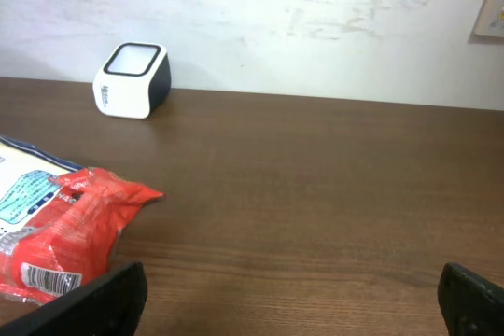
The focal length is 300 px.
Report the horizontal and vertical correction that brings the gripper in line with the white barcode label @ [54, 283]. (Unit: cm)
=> 18 cm left, 10 cm down
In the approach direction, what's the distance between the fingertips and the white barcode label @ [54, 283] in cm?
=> 10 cm
